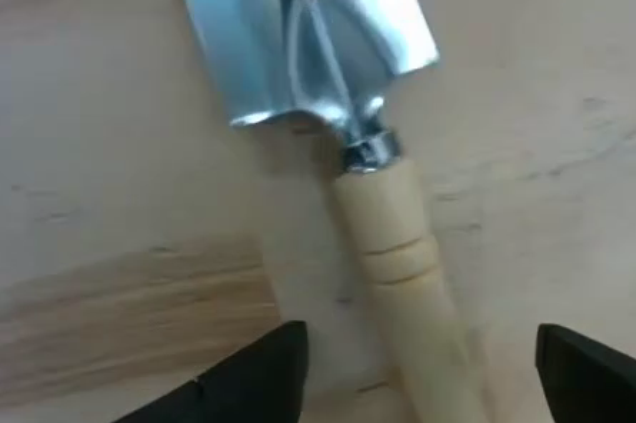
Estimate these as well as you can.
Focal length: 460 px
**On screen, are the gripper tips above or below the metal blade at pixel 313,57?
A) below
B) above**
A) below

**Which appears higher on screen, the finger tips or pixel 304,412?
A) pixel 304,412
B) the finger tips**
B) the finger tips

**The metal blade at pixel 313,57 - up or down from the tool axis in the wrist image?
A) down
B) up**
B) up

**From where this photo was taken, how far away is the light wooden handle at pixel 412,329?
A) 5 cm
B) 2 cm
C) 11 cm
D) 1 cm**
C) 11 cm

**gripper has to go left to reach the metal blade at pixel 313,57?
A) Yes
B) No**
A) Yes

